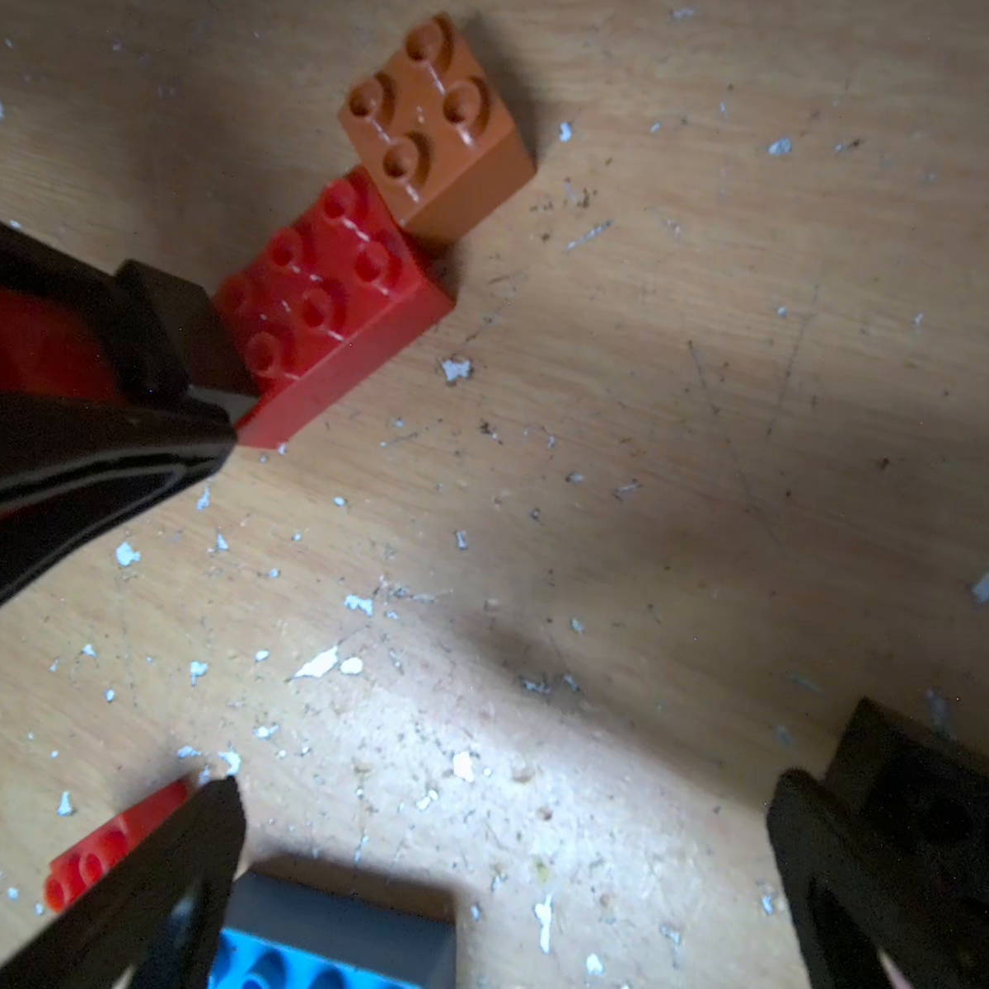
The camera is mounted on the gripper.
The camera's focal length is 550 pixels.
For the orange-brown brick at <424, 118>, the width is 0.031 meters.
